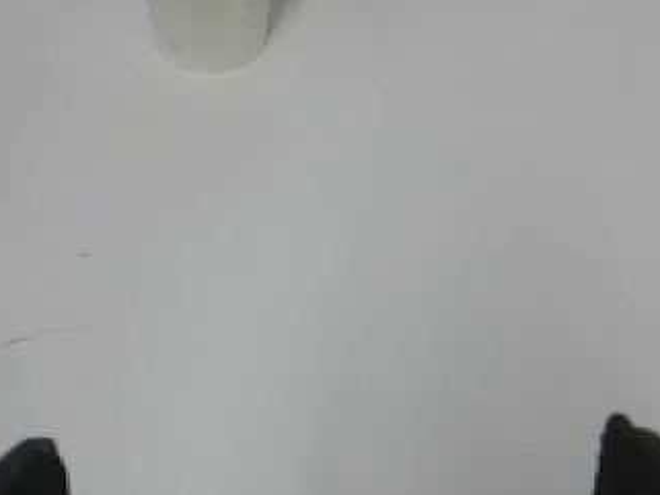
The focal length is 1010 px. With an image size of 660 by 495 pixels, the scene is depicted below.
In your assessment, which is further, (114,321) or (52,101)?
(52,101)

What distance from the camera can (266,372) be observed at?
0.377m

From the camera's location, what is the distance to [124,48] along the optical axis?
0.479 m

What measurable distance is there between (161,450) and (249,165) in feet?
0.455

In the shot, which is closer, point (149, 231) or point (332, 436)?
point (332, 436)

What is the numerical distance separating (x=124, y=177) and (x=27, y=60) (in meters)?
0.086

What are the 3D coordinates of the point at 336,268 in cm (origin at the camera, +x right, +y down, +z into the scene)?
(0.3, 0.8, 40.8)

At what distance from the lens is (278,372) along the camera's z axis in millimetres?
378

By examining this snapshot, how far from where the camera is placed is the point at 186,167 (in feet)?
1.434

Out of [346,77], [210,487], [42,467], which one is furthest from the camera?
[346,77]

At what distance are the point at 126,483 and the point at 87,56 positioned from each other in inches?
8.52

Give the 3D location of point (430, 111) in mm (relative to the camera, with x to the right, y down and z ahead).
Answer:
(46, -62, 465)

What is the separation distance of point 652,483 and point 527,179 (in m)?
0.347

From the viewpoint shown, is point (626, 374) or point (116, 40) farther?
point (116, 40)

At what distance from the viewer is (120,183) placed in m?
0.430

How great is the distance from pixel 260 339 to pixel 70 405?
0.241 feet

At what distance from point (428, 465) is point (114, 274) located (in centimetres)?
14.5

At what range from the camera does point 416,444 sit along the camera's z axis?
1.188 ft

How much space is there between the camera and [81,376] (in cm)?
37.2

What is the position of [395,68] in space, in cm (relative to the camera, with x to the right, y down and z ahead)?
(3.1, -8.4, 48.0)

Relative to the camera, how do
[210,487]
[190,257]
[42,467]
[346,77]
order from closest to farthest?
[42,467], [210,487], [190,257], [346,77]

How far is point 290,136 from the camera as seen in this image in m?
0.451

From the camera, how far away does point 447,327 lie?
393 millimetres
